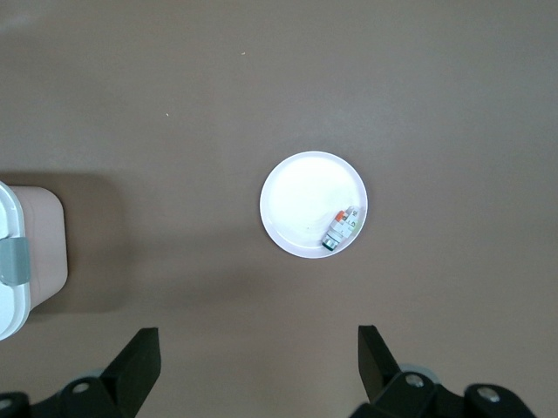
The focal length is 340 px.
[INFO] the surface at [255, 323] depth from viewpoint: 62.0 centimetres.
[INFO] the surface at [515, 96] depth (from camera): 57.6 centimetres.
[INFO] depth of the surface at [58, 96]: 58.2 centimetres.
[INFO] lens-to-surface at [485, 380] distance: 62.9 centimetres.
